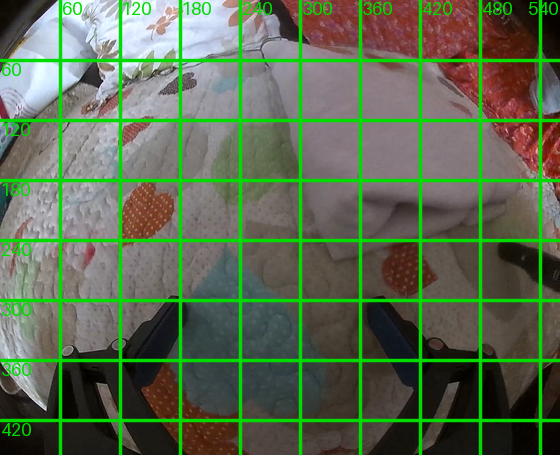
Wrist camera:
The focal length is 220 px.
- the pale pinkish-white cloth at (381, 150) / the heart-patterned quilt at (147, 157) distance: 20.6 centimetres
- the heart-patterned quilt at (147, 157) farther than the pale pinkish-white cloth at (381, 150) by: 8.5 centimetres
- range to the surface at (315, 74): 12.3 centimetres
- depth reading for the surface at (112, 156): 19.2 centimetres
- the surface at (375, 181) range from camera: 8.6 centimetres
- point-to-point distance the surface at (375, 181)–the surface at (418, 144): 5.1 centimetres
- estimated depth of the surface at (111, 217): 14.4 centimetres
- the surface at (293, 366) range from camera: 9.3 centimetres
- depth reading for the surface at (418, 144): 9.9 centimetres
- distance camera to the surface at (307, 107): 11.8 centimetres
